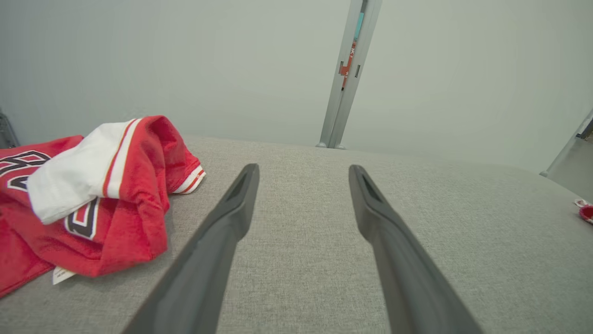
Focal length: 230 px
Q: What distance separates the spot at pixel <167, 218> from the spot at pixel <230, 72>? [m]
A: 0.504 meters.
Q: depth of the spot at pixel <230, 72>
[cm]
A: 63.1 centimeters.
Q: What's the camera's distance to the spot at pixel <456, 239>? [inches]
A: 10.6 inches.
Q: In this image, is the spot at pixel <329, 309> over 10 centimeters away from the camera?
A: Yep.
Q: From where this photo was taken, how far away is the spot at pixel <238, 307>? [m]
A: 0.173 meters.
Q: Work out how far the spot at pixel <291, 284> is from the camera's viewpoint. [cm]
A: 19.4 centimeters.
